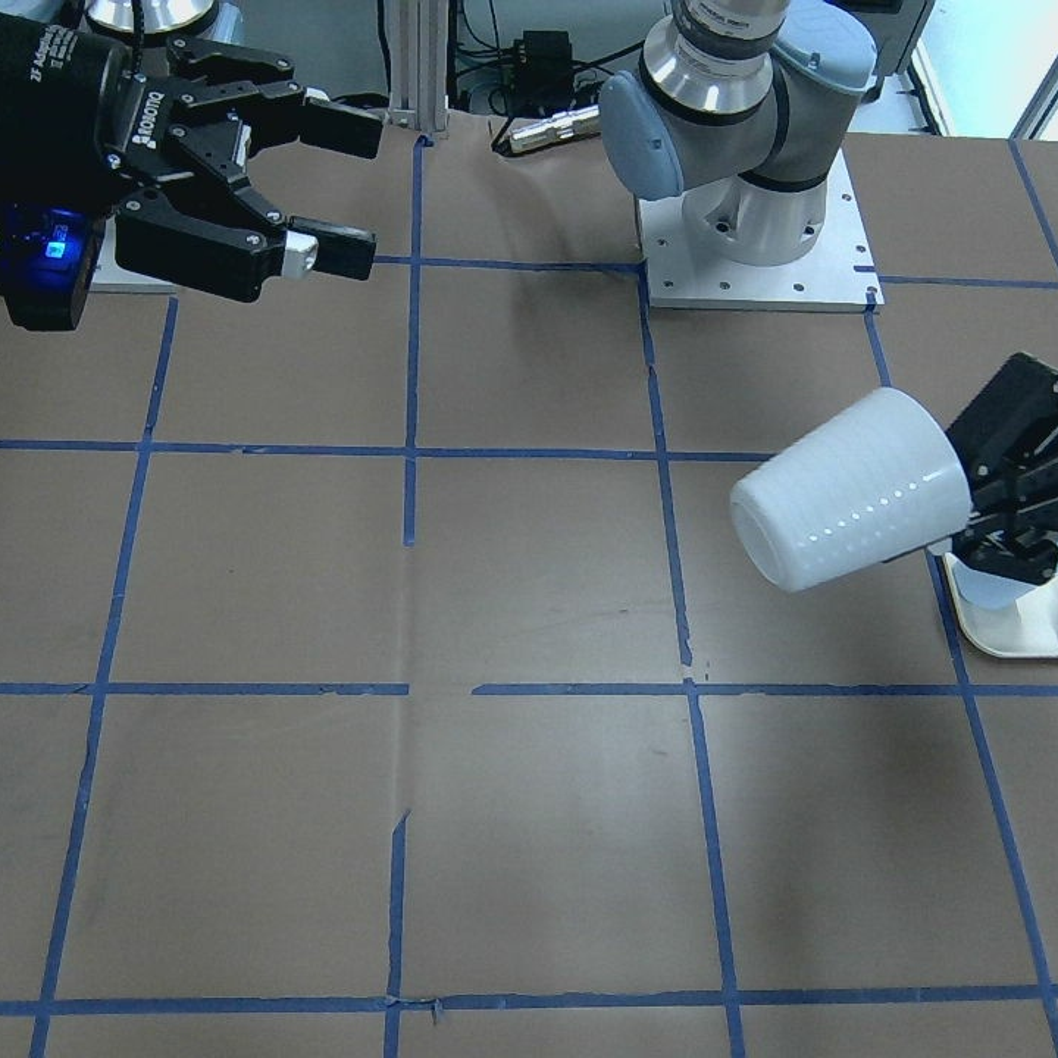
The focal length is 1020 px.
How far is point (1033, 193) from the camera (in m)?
1.18
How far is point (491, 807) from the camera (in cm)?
80.3
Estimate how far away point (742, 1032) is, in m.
0.74
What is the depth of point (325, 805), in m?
0.80
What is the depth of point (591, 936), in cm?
76.5
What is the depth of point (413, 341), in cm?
103.0
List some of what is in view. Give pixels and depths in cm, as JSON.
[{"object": "aluminium frame post", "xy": [419, 99], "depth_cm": 116.0}]
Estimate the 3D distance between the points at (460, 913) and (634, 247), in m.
0.71
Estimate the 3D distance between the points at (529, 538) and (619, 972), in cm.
37.0
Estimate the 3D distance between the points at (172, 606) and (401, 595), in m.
0.20
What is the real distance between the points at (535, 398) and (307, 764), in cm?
41.5
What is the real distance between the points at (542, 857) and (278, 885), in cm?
20.2
